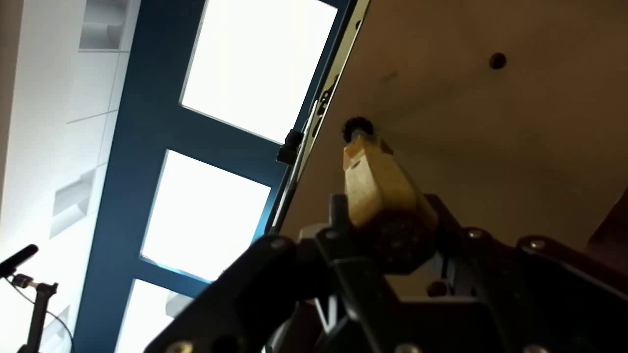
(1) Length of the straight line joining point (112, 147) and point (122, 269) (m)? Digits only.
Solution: 1.5
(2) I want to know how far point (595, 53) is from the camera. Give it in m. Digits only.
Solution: 0.3
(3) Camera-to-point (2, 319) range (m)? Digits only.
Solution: 3.2
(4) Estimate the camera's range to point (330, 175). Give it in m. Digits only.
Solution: 0.4
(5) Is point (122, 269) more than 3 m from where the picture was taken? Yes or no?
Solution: yes
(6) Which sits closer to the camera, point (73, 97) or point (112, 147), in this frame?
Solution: point (73, 97)
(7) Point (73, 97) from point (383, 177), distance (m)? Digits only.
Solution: 3.5
